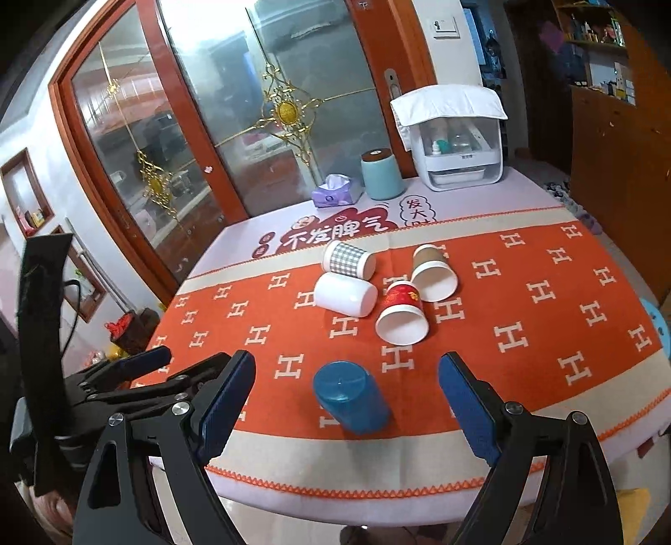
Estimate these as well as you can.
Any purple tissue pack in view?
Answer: Yep.
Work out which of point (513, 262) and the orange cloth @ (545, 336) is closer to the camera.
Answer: The orange cloth @ (545, 336).
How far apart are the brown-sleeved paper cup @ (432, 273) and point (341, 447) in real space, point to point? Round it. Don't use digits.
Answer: Thirty centimetres.
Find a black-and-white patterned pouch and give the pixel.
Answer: No black-and-white patterned pouch in view.
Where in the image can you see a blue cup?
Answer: (350, 396)
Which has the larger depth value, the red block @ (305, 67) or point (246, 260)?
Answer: No red block in this image.
